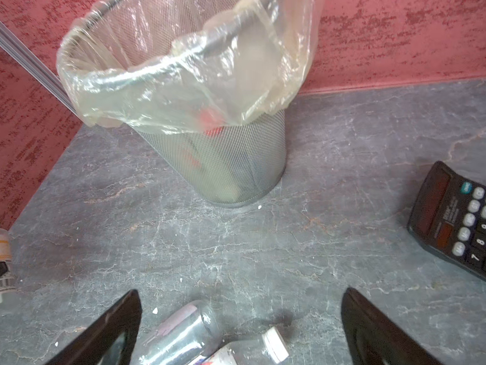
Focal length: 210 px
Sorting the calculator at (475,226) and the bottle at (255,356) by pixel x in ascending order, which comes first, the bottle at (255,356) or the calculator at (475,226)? The bottle.
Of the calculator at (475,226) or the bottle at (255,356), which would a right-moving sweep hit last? The calculator.
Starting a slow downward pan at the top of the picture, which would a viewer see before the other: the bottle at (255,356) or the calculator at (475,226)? The calculator.
